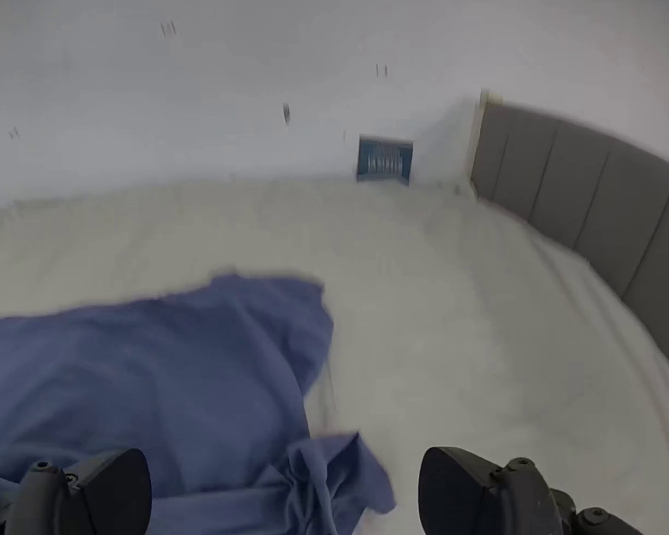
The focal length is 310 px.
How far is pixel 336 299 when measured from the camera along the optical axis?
1.214ft

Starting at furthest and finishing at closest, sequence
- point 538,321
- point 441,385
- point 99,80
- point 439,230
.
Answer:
point 99,80
point 439,230
point 538,321
point 441,385

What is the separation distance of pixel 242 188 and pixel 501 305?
2.063 ft

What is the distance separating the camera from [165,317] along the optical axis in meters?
0.29

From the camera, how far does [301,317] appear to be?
1.006 ft

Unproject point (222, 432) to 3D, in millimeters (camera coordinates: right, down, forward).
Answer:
(-83, 125, 201)

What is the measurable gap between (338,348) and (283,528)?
0.591 ft

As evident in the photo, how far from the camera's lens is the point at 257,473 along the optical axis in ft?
0.60

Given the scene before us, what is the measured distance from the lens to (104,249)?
427 millimetres

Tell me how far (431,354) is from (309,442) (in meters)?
0.17

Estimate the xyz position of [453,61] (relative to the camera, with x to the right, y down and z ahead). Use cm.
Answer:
(39.3, -65.4, 80.8)

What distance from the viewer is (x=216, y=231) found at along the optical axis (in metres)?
0.50

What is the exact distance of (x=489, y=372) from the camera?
29.5cm

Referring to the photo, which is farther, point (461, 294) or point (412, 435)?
point (461, 294)

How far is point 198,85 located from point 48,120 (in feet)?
1.78

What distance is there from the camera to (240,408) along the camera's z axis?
22.1cm

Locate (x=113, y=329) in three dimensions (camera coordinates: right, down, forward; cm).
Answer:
(-23.2, 6.0, 26.4)

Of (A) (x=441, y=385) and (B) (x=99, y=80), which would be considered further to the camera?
(B) (x=99, y=80)

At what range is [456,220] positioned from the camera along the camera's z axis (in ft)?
2.13

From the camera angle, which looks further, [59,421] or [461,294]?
[461,294]

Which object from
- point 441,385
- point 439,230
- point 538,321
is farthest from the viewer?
point 439,230

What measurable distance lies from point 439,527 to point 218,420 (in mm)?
191

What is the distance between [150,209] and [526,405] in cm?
74.2
